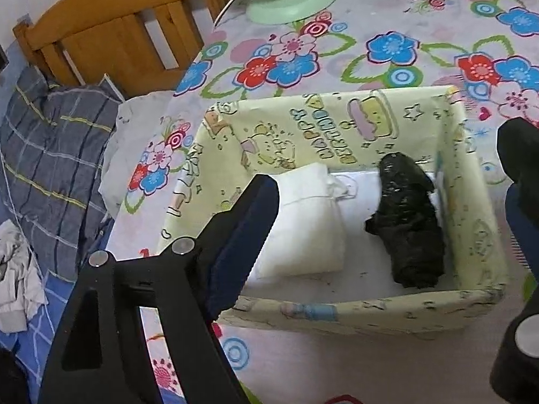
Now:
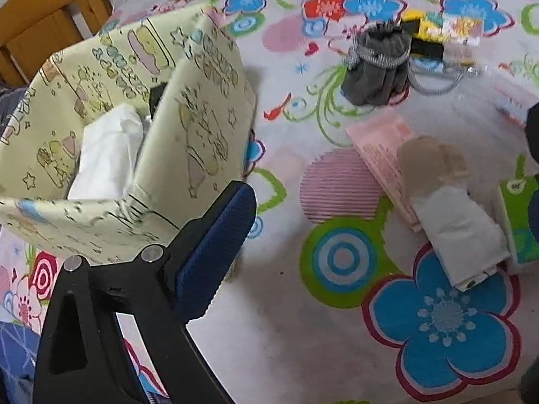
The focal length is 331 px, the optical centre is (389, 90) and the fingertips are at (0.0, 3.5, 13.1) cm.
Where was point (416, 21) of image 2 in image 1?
out of view
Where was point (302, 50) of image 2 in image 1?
[476, 114]
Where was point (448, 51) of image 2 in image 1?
out of view
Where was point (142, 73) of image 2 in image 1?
[352, 138]
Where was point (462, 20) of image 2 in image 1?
out of view
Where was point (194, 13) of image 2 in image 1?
[437, 93]
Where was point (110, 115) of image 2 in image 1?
[300, 175]
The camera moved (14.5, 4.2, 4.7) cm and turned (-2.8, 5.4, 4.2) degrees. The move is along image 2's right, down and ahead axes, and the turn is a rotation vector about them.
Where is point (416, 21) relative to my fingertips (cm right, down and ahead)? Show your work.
Same point in image 1: out of view, so can't triangulate
Depth ~ 28.9 cm
Right of the camera = (x - centre x) * depth / focal length = (416 - 389) * 28.9 / 331 = 2.4 cm
Down from the camera = (y - centre y) * depth / focal length = (21 - 90) * 28.9 / 331 = -6.0 cm
From the fingertips = (right, down, depth) - fingertips = (2.4, -6.0, 28.9) - (0.0, 3.5, 13.1) = (2.4, -9.5, 15.8) cm
Is that point where the fingertips would close? no
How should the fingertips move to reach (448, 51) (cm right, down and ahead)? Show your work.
Same point in image 1: out of view, so can't triangulate
Depth ~ 27.1 cm
Right of the camera = (x - centre x) * depth / focal length = (448 - 389) * 27.1 / 331 = 4.8 cm
Down from the camera = (y - centre y) * depth / focal length = (51 - 90) * 27.1 / 331 = -3.2 cm
From the fingertips = (right, down, depth) - fingertips = (4.8, -3.2, 27.1) - (0.0, 3.5, 13.1) = (4.8, -6.7, 14.0) cm
Is that point where the fingertips would close? no
